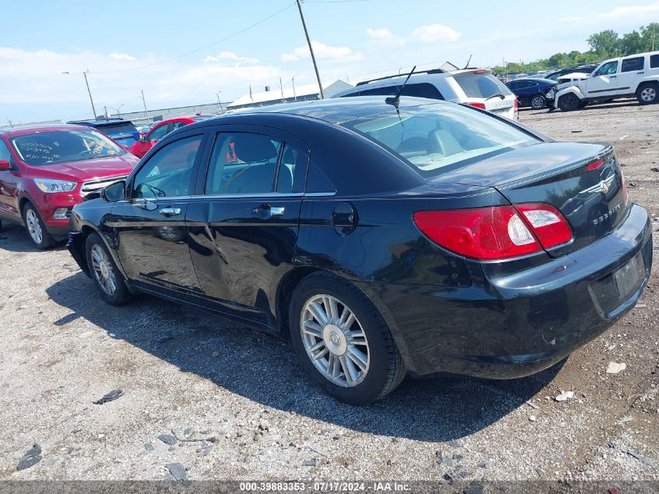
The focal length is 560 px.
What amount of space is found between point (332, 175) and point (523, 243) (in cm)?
109

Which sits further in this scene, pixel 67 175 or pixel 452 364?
pixel 67 175

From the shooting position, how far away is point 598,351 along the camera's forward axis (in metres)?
3.45

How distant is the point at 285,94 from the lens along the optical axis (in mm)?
63496

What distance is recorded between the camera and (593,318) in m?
2.69

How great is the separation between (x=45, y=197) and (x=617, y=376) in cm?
751

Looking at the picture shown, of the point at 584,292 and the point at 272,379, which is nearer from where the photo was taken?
the point at 584,292

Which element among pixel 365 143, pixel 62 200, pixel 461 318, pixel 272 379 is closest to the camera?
pixel 461 318

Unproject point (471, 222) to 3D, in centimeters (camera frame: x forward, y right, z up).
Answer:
(253, 64, 11)

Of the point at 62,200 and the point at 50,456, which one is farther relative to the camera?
the point at 62,200

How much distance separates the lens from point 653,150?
393 inches

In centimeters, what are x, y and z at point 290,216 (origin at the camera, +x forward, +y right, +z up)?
(322, -22, 18)

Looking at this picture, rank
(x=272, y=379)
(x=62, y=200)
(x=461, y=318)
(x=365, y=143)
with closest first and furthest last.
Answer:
(x=461, y=318), (x=365, y=143), (x=272, y=379), (x=62, y=200)

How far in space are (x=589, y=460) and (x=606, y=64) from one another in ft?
74.3

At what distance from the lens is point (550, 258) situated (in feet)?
8.57

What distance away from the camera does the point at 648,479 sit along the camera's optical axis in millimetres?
2382

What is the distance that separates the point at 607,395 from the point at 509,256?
1.12 metres

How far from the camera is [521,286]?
98.3 inches

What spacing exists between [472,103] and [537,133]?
6364 millimetres

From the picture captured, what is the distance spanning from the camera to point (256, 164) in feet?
11.9

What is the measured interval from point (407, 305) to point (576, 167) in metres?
1.12

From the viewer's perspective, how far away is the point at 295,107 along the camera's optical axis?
388 cm

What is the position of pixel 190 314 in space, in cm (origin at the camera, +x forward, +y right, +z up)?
(507, -126, -61)
